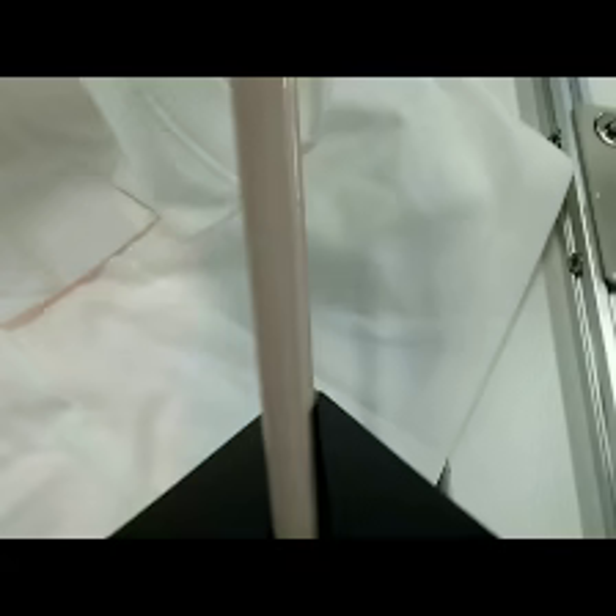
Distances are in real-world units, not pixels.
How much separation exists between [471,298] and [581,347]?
5.7 centimetres

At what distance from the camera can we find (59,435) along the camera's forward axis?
0.235 meters

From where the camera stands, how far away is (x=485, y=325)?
0.973 feet

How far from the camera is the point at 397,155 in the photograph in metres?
0.309

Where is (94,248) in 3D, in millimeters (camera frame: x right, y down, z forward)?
(-76, -28, 259)

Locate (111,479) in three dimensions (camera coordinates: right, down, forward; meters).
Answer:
(-0.063, 0.057, 0.235)

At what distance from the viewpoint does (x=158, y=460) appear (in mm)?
242

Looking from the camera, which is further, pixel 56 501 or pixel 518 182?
pixel 518 182

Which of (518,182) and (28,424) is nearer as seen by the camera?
(28,424)

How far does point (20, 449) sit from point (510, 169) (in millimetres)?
250

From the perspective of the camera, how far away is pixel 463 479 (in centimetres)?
27.2

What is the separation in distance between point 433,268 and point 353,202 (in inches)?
1.84

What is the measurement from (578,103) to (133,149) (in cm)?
23.2

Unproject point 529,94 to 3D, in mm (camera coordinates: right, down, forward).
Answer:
(128, -119, 350)

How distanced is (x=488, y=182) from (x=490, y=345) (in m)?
0.080

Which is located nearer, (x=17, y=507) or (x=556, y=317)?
(x=17, y=507)

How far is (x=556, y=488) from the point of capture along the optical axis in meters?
0.283

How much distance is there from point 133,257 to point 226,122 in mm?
76

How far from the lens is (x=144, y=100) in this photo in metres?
0.282

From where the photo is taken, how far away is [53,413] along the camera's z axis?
23.6 cm

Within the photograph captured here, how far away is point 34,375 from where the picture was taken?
0.783ft
